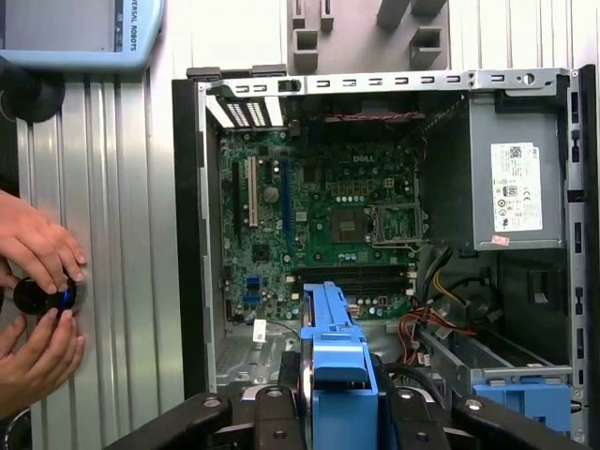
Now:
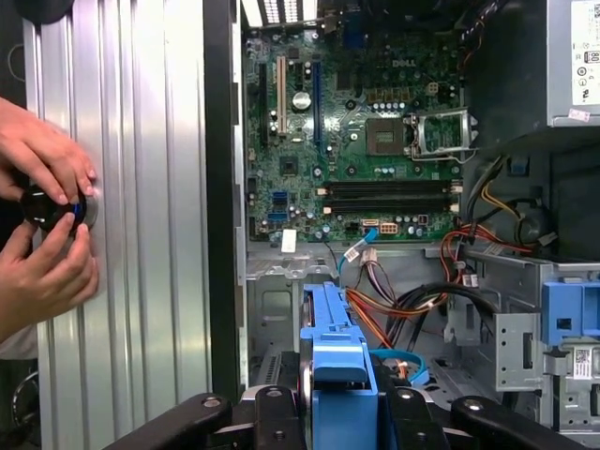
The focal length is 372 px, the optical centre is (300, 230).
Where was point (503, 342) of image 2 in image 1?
hidden
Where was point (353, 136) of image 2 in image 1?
[319, 226]
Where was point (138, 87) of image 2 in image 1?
[122, 179]
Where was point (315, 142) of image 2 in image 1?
[284, 231]
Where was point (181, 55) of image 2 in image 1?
[162, 150]
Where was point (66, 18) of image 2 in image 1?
[55, 117]
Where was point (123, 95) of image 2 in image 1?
[109, 186]
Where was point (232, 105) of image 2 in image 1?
[201, 239]
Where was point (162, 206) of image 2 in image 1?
[146, 287]
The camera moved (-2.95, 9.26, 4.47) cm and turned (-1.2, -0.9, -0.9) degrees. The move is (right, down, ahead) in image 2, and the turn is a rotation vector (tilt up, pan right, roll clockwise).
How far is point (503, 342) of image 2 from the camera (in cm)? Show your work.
Match in image 1: hidden, so can't triangulate
Depth by eye ~ 28.3 cm
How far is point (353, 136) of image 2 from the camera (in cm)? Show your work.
Match in image 1: (319, 226)
Lens distortion: small
Corrected for the turn = (319, 226) rotated by (1.2, 0.9, 0.9) degrees = (325, 219)
Shift in y = 219 - 136 = 83 px
Pixels from centre = 219 - 230 = -11 px
Depth = (focal length * move down - pixels from centre * move ahead) / shift = (372 * 9.26 - (-11) * 4.47) / 83 = (3444.72 - (-49.17)) / 83 = 3493.89 / 83 = 42.1 cm
